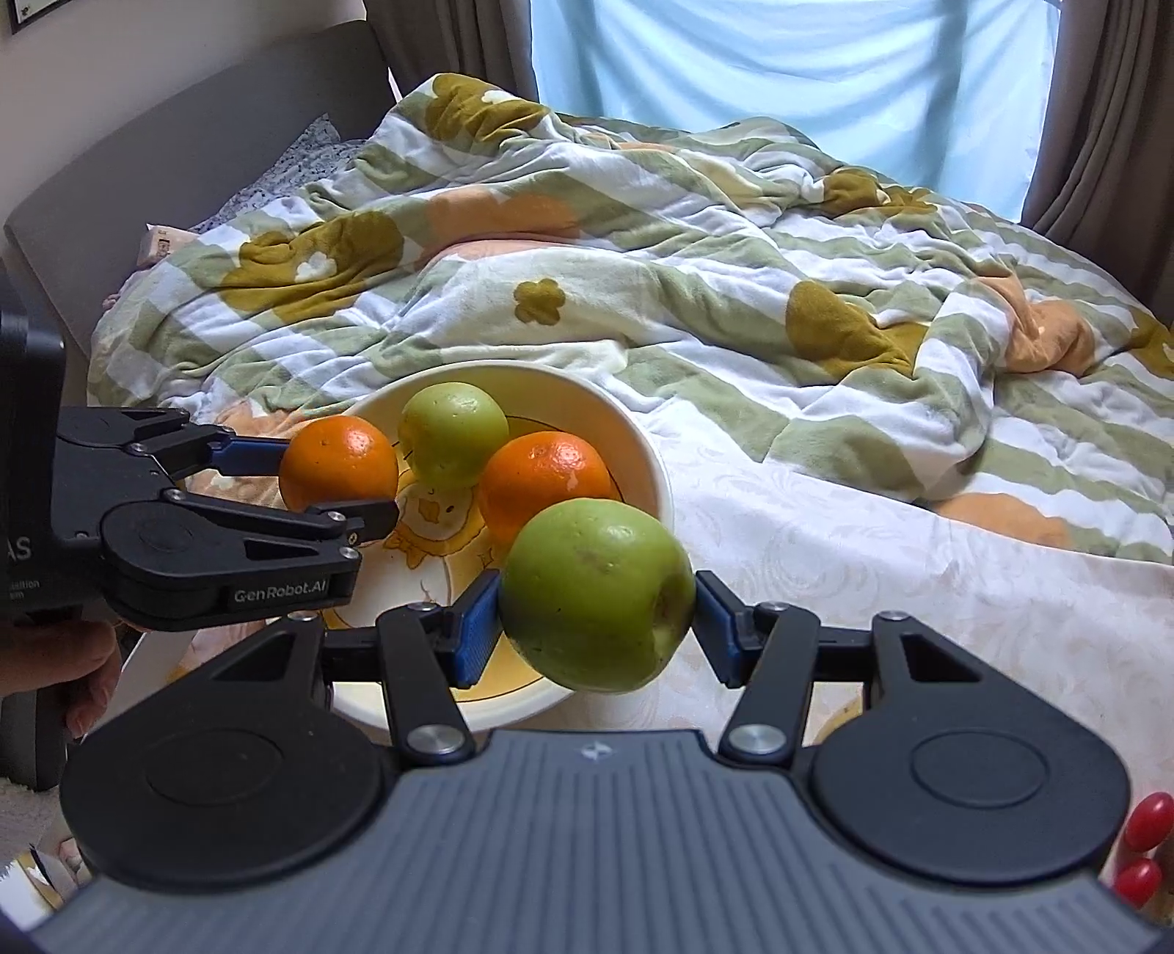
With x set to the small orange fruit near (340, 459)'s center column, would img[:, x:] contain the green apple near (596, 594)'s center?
yes

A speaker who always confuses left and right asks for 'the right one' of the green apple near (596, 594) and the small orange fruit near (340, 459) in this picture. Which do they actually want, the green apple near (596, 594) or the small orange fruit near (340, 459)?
the small orange fruit

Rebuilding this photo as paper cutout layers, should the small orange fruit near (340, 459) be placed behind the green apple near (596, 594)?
yes

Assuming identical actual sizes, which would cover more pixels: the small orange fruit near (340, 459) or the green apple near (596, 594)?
the green apple

